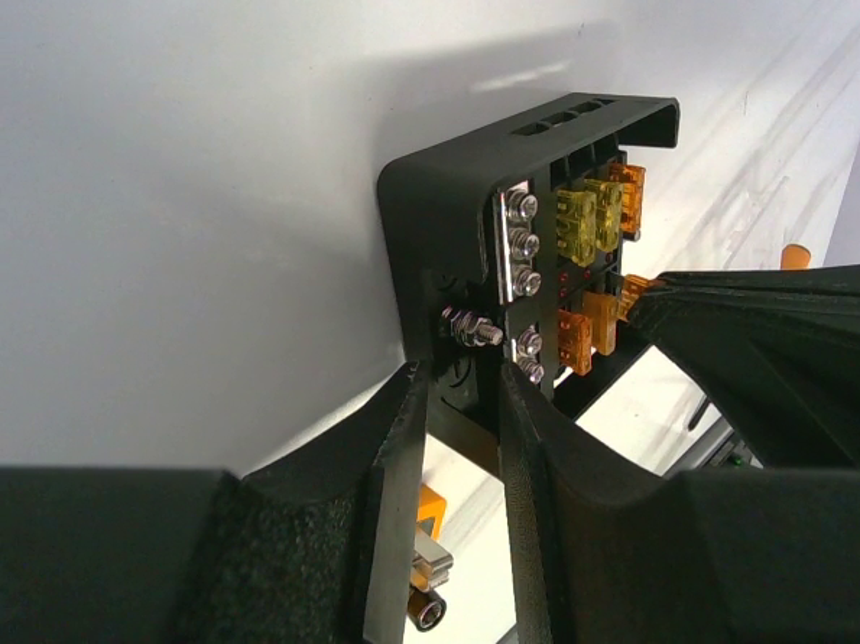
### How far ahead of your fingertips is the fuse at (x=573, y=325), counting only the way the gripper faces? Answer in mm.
11 millimetres

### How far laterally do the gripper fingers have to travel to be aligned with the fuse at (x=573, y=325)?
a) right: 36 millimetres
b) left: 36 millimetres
a

